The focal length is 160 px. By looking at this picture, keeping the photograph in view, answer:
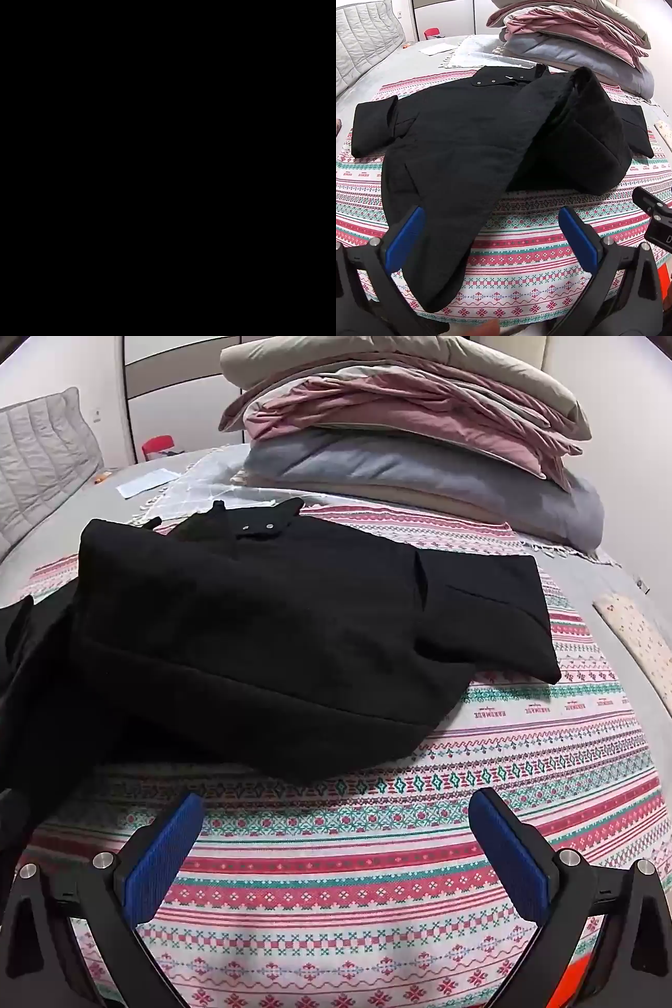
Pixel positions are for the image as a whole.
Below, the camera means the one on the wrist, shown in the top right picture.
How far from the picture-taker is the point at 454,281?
170 millimetres

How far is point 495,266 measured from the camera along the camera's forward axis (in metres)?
0.194

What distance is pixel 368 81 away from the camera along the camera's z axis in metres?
0.524

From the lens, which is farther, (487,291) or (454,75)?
(454,75)

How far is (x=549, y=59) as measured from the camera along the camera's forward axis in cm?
56.9

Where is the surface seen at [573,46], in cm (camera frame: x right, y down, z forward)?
(33.4, -54.5, 51.5)

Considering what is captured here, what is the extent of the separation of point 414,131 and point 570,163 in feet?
1.061

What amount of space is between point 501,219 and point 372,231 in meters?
0.244

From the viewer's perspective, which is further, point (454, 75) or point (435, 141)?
point (454, 75)

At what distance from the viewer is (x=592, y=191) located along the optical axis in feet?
0.816

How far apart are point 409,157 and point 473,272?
245 millimetres

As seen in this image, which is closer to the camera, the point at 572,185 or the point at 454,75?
the point at 572,185

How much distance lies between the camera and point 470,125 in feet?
1.109

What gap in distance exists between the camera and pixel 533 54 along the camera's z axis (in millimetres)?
563

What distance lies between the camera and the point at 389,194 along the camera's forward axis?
9.19 inches

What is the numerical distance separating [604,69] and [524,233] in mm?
772

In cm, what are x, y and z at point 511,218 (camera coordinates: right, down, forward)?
(1.2, 7.8, 23.6)

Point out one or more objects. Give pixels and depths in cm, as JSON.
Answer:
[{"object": "black coat", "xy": [455, 144], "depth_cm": 30.8}]
